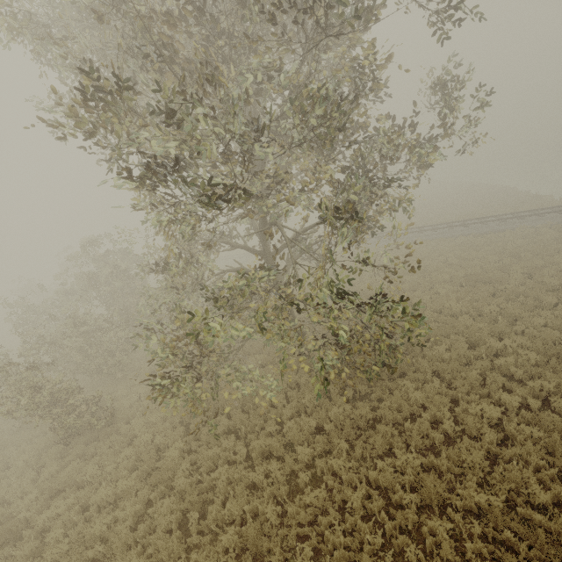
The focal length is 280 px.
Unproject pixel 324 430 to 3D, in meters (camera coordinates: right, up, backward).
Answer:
(1.46, -5.02, -9.41)

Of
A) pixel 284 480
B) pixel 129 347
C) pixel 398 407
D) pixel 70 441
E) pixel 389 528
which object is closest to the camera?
pixel 389 528

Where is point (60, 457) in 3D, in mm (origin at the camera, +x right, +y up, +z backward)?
(-8731, -6961, -11109)

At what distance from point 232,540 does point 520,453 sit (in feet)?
24.4

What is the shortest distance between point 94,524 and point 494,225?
97.2 ft

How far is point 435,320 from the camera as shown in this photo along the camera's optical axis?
530 inches

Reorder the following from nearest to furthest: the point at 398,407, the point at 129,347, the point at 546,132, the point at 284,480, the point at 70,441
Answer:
the point at 284,480 < the point at 398,407 < the point at 70,441 < the point at 129,347 < the point at 546,132

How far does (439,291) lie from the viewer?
51.1 feet

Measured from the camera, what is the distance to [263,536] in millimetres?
6738

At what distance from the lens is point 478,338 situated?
11141 millimetres

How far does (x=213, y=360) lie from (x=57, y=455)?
786cm

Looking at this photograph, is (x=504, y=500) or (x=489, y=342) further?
(x=489, y=342)

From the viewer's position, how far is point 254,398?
11406mm

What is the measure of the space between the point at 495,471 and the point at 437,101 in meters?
11.0

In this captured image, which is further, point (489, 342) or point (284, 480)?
point (489, 342)

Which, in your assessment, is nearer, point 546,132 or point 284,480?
point 284,480

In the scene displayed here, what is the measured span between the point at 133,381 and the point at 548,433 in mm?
16507

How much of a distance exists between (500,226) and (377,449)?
75.6 feet

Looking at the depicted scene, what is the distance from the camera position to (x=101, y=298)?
18.2m

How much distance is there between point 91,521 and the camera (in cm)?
840

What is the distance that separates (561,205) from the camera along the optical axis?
22641 millimetres

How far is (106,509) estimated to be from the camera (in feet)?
28.4

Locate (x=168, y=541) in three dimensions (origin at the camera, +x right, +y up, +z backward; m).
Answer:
(-2.87, -6.63, -7.15)
